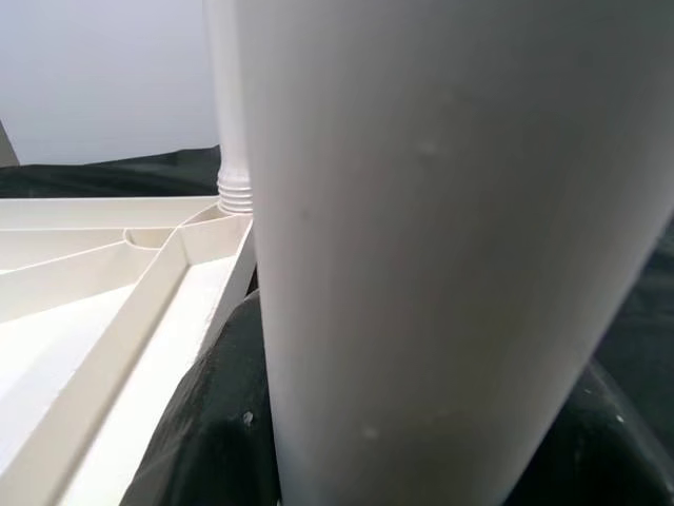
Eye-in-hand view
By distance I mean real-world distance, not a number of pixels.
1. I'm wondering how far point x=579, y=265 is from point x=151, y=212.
Roughly 31.3 cm.
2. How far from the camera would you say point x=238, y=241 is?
Roughly 30.0 cm.
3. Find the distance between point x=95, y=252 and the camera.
Roughly 28.7 cm.
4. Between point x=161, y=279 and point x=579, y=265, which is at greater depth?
Point x=161, y=279.
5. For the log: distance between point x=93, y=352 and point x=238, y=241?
Roughly 13.1 cm.
